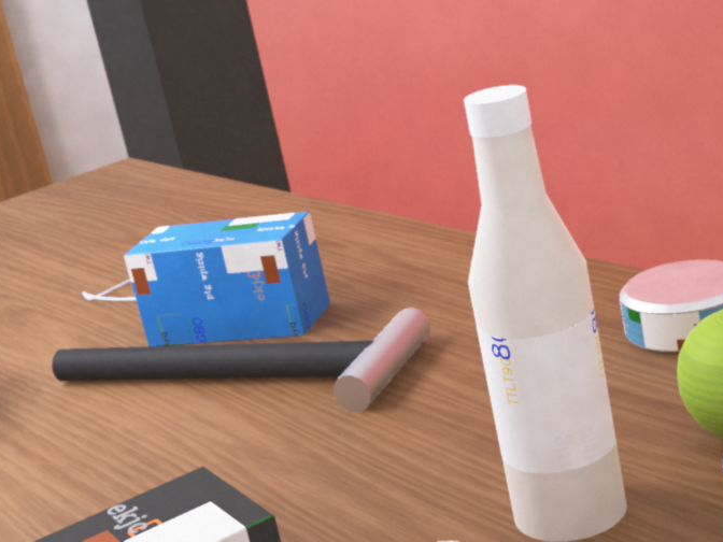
<question>Range to the point at (x=448, y=62)? A rough figure will do.</question>
<answer>1.58 meters</answer>
<question>Estimate the depth separation of the can at (x=678, y=301) relative to the bottle at (x=538, y=337). A rough figure will do.</question>
<answer>0.21 meters</answer>
<question>distance from camera to the hammer at (x=261, y=360)? A rough figure will do.</question>
<answer>1.03 meters</answer>
<question>Need depth of the box at (x=228, y=280) from the camera. A rough figure will do.</question>
<answer>1.11 meters</answer>
